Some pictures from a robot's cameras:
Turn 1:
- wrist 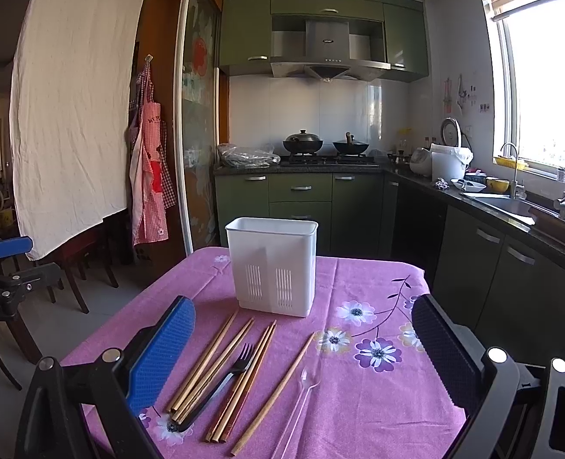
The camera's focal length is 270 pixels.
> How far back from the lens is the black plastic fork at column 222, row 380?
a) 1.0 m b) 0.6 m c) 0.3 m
c
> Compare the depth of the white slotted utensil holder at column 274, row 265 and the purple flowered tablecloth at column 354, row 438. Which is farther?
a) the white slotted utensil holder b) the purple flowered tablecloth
a
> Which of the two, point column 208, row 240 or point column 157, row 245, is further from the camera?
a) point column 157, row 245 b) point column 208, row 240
b
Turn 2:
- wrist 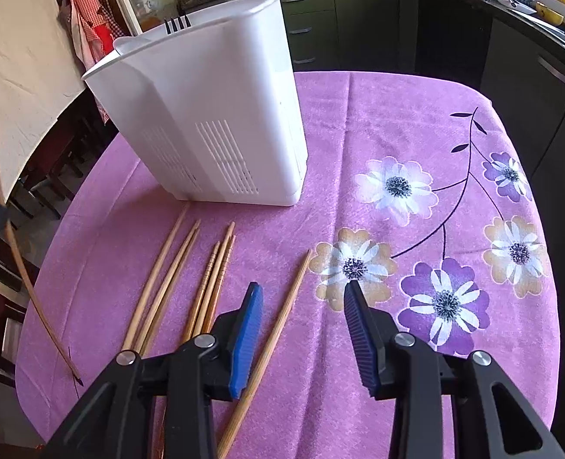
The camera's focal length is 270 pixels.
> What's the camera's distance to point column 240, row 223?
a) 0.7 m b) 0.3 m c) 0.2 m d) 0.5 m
c
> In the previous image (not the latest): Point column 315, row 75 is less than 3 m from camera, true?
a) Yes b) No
a
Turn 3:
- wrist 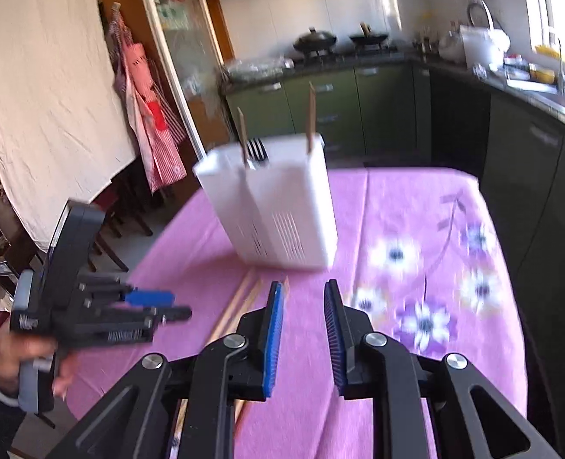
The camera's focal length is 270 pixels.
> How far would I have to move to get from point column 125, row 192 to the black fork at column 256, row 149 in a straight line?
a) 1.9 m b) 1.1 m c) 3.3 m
a
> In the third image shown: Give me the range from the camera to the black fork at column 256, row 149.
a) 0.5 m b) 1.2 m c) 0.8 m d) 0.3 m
d
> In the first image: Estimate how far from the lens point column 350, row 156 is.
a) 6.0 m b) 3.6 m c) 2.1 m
c
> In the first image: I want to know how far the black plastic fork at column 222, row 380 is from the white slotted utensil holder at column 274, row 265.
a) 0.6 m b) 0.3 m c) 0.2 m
c
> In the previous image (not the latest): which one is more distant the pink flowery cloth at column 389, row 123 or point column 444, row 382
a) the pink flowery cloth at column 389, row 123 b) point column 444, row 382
a
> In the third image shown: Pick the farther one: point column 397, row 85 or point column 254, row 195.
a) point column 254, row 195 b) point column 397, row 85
b
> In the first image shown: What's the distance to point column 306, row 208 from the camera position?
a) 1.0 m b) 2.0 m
b
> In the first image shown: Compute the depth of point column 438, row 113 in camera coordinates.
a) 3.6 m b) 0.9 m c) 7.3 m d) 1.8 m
d
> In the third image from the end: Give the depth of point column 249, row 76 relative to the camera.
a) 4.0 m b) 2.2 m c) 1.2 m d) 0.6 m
b
